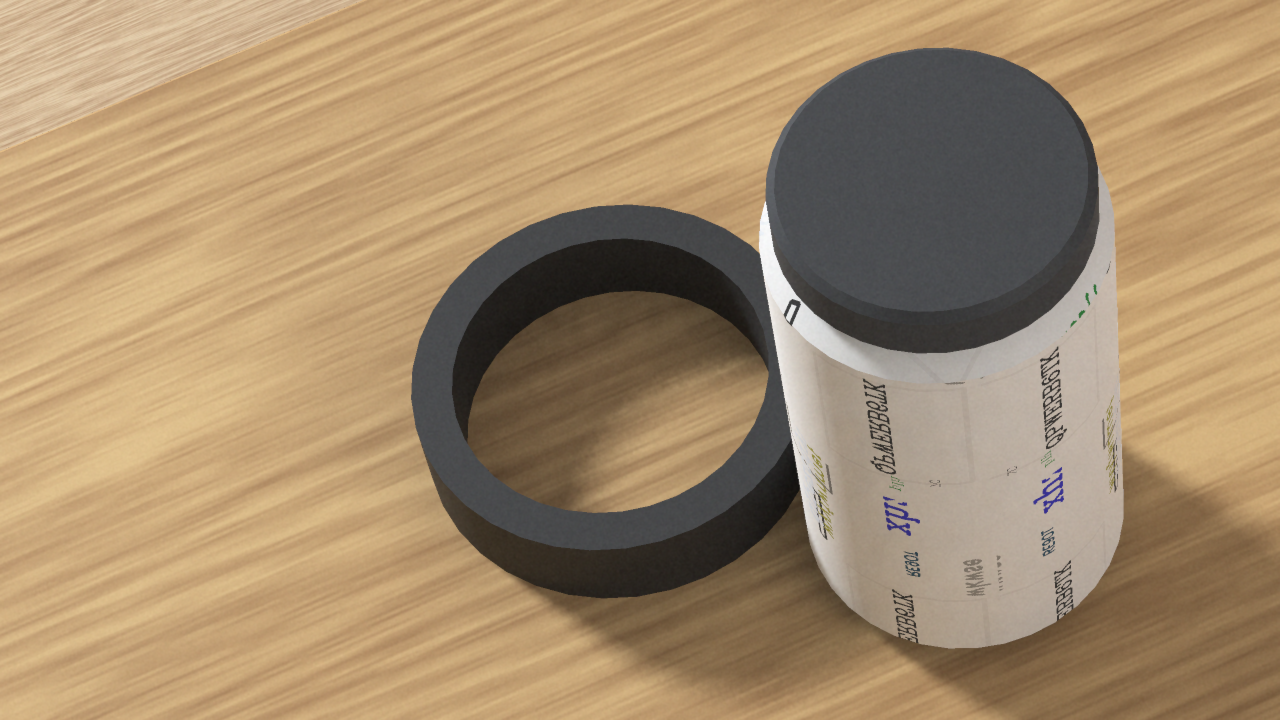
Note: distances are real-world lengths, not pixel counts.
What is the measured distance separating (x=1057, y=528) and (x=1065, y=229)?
99 millimetres

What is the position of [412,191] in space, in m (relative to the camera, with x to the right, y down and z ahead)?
(-0.058, -0.043, 1.018)

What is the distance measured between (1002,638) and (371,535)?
0.512 ft

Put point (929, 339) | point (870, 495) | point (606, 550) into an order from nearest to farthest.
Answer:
point (929, 339) → point (870, 495) → point (606, 550)

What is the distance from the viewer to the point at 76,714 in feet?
3.12

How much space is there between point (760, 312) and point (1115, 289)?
5.05 inches

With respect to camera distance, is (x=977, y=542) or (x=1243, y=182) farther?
(x=1243, y=182)

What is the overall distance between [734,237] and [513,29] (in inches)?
4.16

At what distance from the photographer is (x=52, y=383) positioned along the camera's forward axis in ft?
3.28

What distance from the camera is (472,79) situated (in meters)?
1.03

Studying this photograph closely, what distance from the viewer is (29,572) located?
0.97 meters

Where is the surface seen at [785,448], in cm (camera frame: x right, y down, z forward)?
(3.4, 2.1, 93.8)

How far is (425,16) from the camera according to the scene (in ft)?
3.43

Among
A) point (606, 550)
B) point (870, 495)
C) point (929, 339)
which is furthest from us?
point (606, 550)

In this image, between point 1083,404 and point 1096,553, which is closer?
point 1083,404

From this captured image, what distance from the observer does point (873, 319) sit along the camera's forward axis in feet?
2.67

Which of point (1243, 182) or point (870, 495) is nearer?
point (870, 495)

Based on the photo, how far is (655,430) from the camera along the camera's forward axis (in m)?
0.97

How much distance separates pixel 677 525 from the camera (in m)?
0.93

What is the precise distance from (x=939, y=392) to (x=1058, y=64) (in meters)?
0.21

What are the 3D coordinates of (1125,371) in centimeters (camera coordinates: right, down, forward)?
(11.7, 0.3, 96.6)

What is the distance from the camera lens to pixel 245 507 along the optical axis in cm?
97.6

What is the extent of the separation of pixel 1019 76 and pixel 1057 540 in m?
0.12
